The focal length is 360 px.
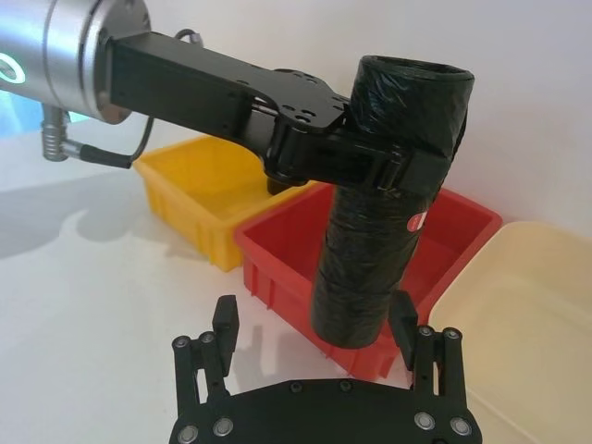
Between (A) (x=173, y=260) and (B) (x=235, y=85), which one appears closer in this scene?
(B) (x=235, y=85)

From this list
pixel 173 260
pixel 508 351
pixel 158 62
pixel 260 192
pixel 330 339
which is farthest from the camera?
pixel 260 192

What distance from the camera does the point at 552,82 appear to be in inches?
13.51

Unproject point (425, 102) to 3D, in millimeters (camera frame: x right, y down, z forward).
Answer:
(51, -48, 146)

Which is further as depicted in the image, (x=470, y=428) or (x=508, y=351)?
(x=508, y=351)

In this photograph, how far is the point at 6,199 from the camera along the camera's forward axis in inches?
18.63

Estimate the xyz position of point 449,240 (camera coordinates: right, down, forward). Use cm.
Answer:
(18.4, 2.3, 44.2)

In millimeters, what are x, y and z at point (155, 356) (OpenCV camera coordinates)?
(-128, 121, 325)

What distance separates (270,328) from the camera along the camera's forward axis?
34.6 centimetres

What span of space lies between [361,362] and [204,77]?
0.787 ft

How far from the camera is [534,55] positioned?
1.131ft

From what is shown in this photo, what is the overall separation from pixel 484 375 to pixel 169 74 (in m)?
0.34

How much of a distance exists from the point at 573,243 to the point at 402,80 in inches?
12.91

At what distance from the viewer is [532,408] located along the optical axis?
303 millimetres

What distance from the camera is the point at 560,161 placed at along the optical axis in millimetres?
366

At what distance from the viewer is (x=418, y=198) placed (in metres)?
0.17

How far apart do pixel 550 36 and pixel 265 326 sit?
378mm

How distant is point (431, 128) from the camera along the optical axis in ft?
0.50

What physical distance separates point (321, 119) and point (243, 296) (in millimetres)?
265

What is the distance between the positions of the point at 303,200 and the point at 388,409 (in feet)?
0.97

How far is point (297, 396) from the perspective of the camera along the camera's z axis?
0.11 m

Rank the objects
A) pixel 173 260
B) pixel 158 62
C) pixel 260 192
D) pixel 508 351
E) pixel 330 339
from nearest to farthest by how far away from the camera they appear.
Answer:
pixel 158 62 → pixel 330 339 → pixel 508 351 → pixel 173 260 → pixel 260 192
